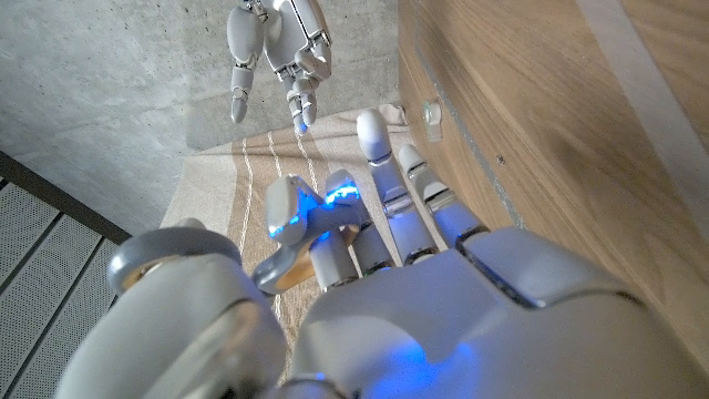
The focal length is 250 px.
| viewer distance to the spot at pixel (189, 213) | 793 millimeters. |
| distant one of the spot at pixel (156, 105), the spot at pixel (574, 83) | The spot at pixel (156, 105). |
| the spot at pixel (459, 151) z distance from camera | 421 millimeters. |
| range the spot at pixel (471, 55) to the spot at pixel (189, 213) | 845 millimeters. |
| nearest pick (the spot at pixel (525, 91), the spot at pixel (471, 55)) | The spot at pixel (525, 91). |
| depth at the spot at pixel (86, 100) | 835 millimeters. |
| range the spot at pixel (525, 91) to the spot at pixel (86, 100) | 1236 millimeters. |
